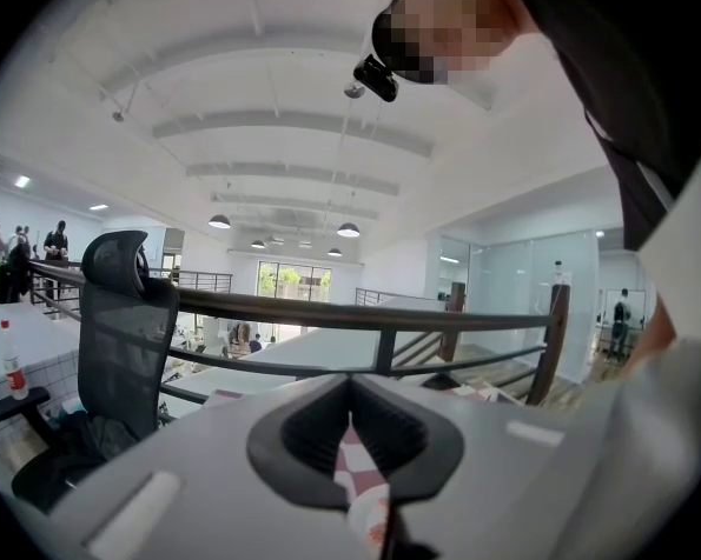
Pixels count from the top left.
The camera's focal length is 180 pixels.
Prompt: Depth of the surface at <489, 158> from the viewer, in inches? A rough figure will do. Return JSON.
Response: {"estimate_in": 68}

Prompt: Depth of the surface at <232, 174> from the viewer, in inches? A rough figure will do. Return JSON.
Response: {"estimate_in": 136}

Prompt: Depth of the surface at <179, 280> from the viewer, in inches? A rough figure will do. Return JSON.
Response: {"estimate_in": 158}

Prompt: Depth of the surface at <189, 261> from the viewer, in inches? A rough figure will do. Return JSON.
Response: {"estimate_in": 163}

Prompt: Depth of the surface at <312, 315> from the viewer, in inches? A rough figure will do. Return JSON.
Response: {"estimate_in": 20}

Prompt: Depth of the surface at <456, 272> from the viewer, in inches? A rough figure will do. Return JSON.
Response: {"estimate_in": 169}

